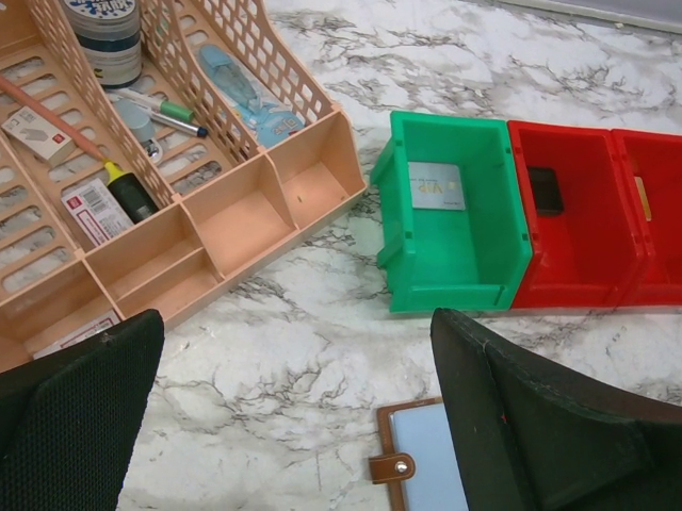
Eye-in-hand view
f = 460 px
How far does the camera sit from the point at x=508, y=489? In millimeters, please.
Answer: roughly 94 mm
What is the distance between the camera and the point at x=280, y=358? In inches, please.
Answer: roughly 16.3 in
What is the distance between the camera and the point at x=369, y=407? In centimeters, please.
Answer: roughly 42.0 cm
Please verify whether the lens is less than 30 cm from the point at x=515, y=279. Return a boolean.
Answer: false
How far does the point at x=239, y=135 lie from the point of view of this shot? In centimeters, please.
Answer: roughly 40.8 cm
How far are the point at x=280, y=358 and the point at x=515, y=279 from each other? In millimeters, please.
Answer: roughly 226 mm
